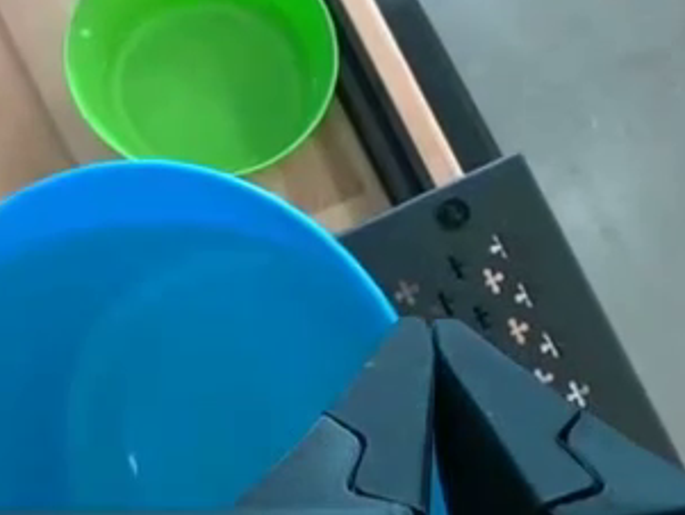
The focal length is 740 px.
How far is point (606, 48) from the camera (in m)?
1.422
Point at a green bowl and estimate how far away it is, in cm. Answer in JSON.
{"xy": [201, 33], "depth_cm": 37.2}
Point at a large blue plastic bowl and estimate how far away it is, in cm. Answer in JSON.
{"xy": [135, 331], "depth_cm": 17.7}
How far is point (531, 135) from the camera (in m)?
1.353
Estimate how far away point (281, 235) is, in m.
0.160
